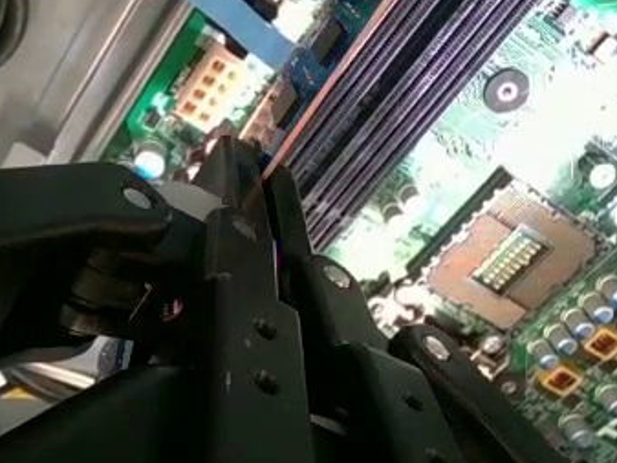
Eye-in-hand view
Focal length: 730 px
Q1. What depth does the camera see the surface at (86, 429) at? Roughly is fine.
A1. 7 cm

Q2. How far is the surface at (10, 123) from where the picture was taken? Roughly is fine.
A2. 20 cm

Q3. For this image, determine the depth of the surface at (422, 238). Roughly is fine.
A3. 22 cm

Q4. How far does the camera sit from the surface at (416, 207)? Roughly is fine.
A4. 21 cm

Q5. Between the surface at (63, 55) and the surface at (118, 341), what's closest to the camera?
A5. the surface at (118, 341)

